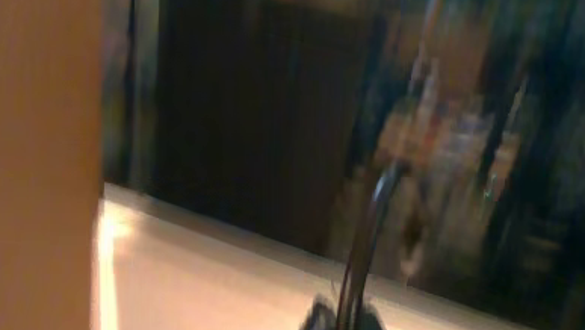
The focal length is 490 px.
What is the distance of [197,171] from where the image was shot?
60.63 inches

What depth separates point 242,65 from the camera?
1.393 metres

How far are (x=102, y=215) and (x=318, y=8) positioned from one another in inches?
30.60

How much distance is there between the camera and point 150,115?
5.203 feet

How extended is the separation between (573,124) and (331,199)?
721 mm

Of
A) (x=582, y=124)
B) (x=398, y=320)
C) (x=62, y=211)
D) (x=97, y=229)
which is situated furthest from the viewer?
(x=582, y=124)

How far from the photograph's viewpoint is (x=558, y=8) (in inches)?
49.69

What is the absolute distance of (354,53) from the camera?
49.61 inches

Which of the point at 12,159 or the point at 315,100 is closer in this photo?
the point at 12,159

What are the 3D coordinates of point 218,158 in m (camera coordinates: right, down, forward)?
(-0.212, -0.021, 1.490)

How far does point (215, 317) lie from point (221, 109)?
0.845 meters

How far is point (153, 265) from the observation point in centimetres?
73.5

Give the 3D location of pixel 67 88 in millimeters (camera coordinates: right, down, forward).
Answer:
(-276, -95, 644)

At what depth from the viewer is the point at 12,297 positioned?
65.3cm

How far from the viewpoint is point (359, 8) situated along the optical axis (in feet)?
4.277

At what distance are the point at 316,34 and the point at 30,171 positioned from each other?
32.78 inches

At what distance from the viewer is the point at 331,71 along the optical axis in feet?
4.229

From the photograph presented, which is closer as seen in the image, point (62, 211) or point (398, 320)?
point (398, 320)

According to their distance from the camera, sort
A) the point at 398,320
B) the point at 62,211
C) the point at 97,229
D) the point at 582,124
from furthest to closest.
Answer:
1. the point at 582,124
2. the point at 97,229
3. the point at 62,211
4. the point at 398,320

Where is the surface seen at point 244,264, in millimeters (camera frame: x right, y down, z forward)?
(-64, 137, 695)

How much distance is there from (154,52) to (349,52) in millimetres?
622

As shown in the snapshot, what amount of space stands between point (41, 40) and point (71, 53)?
0.043 m

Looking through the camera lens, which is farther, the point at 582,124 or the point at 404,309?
the point at 582,124
